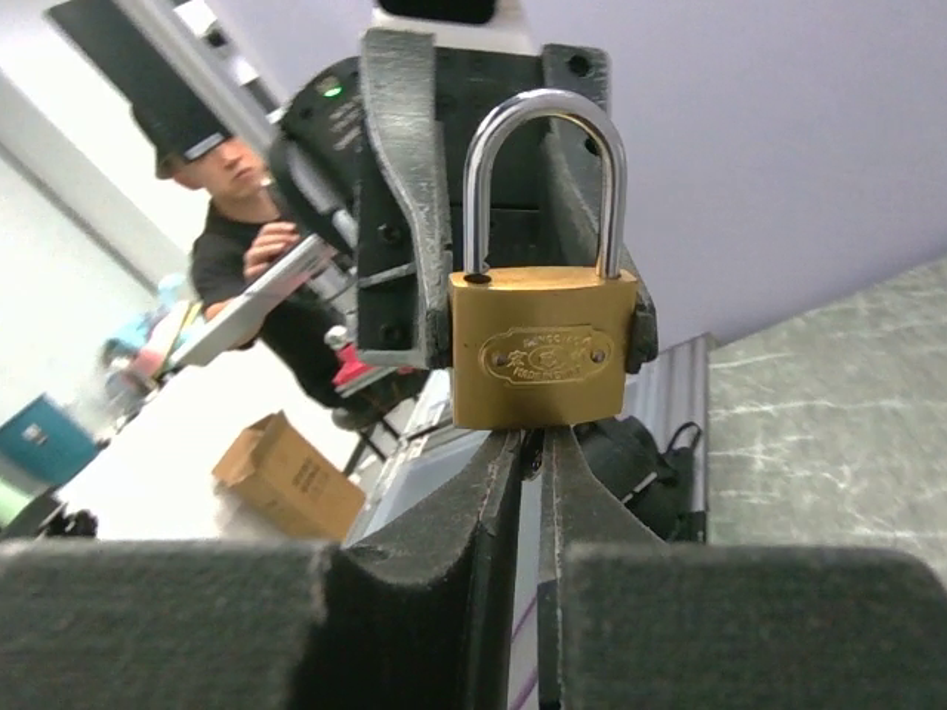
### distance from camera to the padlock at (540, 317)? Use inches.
That's 4.8 in.

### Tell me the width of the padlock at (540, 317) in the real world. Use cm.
Around 3.0 cm across.

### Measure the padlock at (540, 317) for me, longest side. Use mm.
It comes to about 63 mm.

